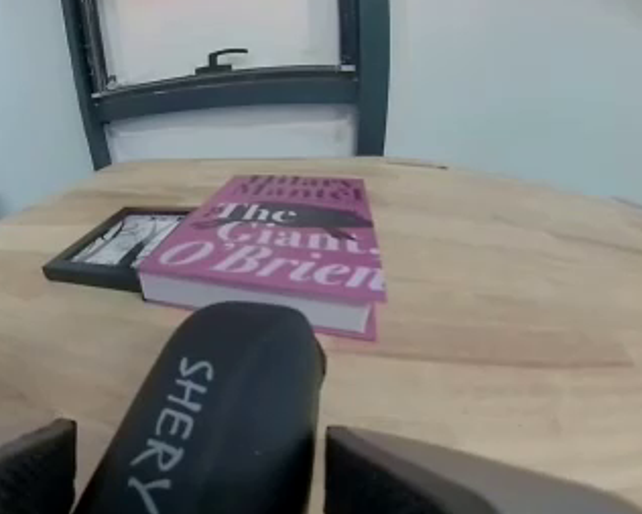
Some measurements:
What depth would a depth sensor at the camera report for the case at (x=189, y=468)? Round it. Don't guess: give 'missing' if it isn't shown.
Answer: 6 centimeters
